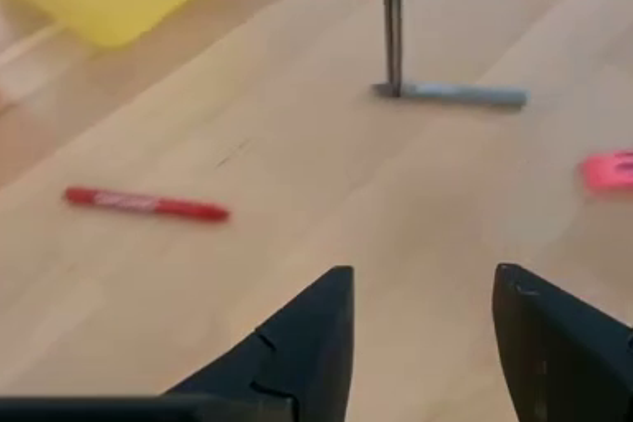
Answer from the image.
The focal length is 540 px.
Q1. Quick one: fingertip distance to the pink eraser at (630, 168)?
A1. About 8.9in.

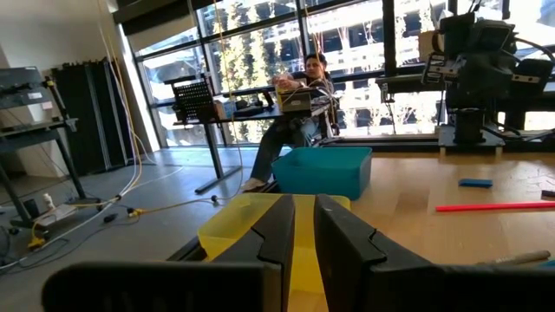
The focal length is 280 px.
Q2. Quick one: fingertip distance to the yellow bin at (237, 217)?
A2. About 14.4in.

